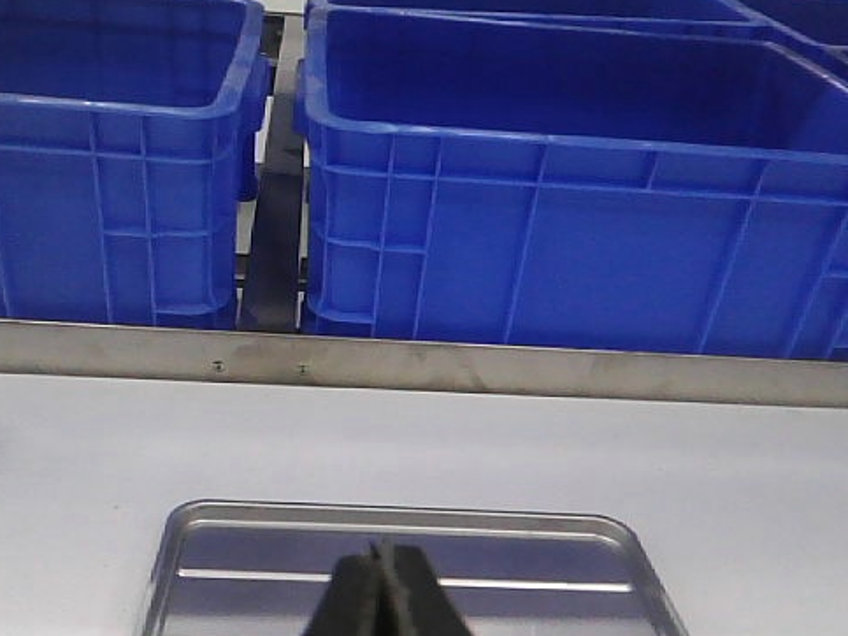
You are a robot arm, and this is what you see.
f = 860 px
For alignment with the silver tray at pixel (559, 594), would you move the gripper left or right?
right

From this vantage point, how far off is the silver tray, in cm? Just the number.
41

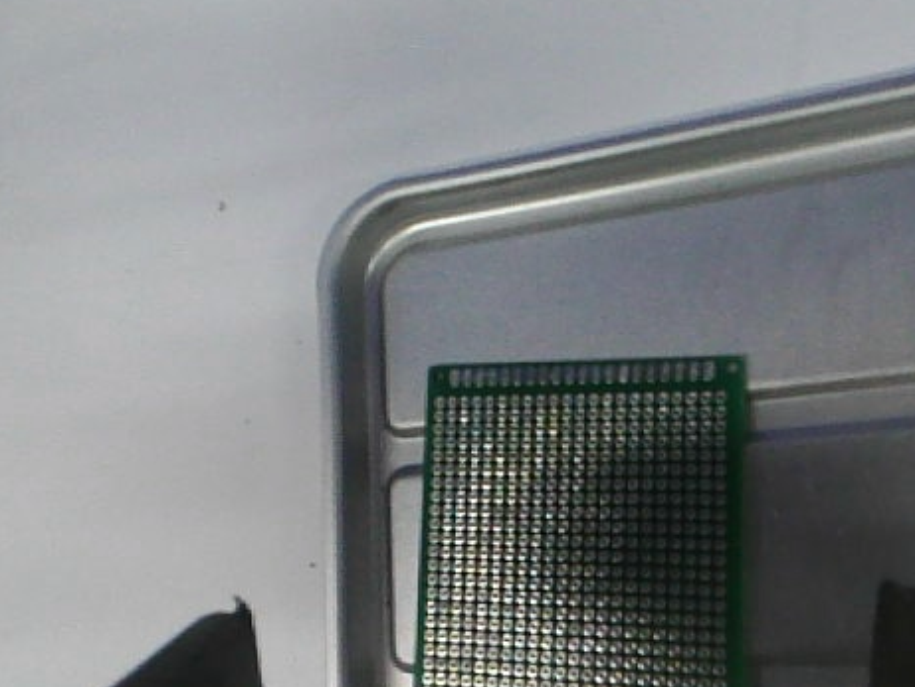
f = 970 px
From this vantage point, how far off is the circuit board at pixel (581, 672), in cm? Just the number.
17

